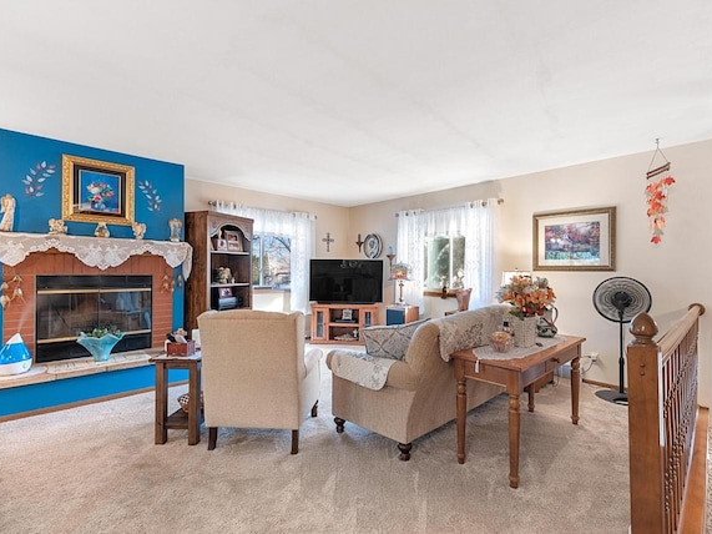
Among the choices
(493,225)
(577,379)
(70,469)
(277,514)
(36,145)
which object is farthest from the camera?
(493,225)

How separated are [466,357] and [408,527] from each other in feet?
3.14

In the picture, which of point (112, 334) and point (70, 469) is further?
point (112, 334)

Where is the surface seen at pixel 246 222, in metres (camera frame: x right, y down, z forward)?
(-1.43, -0.58, 4.88)

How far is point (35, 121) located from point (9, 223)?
0.91m

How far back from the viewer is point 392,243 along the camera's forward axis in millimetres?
5995

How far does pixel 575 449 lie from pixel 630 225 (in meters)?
2.34

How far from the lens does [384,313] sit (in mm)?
6038

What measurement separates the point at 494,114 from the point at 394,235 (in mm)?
3362

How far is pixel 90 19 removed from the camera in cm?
174

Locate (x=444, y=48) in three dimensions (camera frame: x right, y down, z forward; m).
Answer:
(0.46, -1.13, 1.88)

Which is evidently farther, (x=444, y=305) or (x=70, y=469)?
(x=444, y=305)

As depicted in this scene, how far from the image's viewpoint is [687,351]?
2.12 m

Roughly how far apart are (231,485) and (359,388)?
0.95 meters

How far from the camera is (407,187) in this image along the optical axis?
202 inches

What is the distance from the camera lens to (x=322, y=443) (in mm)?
2595

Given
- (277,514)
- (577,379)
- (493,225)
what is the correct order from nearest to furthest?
1. (277,514)
2. (577,379)
3. (493,225)

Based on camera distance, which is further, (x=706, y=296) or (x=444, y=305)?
(x=444, y=305)

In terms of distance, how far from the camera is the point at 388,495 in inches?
78.9

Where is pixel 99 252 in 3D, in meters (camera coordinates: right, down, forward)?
(-2.45, -0.14, 3.60)

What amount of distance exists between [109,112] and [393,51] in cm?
223

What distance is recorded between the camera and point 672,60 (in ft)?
6.36

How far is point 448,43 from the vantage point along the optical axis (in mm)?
1844
